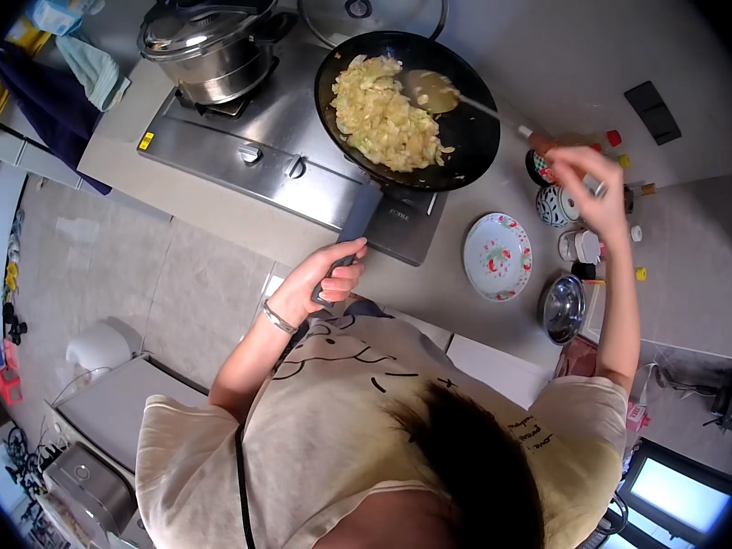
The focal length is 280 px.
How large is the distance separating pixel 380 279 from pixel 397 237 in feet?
0.294

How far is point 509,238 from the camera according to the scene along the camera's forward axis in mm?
601

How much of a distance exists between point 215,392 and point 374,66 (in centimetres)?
61.4

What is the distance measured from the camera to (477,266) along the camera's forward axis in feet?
1.891

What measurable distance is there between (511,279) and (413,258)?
0.849 feet

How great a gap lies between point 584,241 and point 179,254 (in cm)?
169.7

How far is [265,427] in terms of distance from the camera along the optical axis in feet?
0.664

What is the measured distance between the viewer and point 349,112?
1.402 feet

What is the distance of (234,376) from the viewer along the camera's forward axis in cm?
32.7

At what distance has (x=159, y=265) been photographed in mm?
1225

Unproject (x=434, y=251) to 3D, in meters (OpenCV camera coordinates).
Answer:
(0.142, -0.048, 0.572)

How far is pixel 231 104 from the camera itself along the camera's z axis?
47.8 cm

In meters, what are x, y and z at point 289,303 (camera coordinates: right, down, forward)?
(-0.094, 0.036, 0.335)

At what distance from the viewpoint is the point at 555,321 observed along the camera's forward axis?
647mm

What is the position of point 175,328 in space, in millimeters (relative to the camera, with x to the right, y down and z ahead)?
(-1039, 292, 1256)

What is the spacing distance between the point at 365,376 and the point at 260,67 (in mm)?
577

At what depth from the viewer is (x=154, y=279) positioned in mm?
1230
